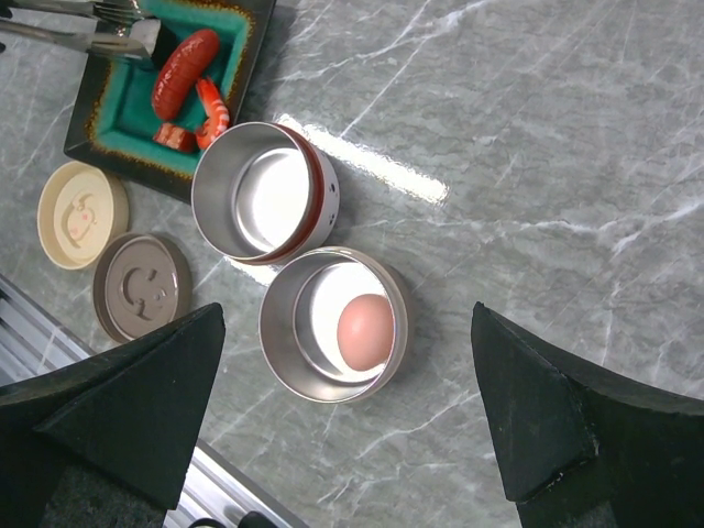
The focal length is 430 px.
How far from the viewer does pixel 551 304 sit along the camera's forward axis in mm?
312

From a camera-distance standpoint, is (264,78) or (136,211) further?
(136,211)

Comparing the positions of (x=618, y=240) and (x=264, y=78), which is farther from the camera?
(x=264, y=78)

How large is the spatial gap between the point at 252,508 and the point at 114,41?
1.484 feet

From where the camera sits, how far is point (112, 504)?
8.5 centimetres

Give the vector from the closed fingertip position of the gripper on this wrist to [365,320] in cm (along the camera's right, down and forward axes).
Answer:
(0.9, 2.4, 16.4)

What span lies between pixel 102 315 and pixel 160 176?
15.9cm

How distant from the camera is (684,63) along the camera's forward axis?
28.9 cm

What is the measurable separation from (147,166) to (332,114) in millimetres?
194

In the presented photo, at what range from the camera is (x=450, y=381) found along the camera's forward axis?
334mm

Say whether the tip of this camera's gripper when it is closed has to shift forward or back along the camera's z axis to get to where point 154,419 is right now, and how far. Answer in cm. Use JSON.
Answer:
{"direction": "back", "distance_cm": 4.9}

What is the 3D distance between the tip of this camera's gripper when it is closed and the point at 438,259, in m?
0.204

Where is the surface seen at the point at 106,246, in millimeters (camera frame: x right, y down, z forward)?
(-261, -15, 442)

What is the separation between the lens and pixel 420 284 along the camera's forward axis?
1.133 feet

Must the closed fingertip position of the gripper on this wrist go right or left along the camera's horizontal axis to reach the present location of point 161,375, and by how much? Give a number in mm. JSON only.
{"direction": "left", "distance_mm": 43}

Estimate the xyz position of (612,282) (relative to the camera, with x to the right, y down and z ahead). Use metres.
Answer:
(0.175, 0.014, 0.299)

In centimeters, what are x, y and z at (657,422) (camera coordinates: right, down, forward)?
(3.8, 2.1, 5.5)

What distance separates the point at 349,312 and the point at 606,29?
275 millimetres

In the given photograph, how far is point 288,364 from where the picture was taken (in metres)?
0.342

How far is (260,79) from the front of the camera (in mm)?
406

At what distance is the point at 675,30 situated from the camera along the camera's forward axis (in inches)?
11.47

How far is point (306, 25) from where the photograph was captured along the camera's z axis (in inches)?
15.37

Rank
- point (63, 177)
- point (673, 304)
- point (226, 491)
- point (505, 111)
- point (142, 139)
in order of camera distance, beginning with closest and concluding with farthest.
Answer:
point (673, 304), point (505, 111), point (226, 491), point (142, 139), point (63, 177)

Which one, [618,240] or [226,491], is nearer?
[618,240]

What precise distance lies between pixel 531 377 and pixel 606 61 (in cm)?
30.2

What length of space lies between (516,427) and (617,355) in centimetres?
23.7

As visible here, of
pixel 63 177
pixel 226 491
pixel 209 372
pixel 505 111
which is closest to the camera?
pixel 209 372
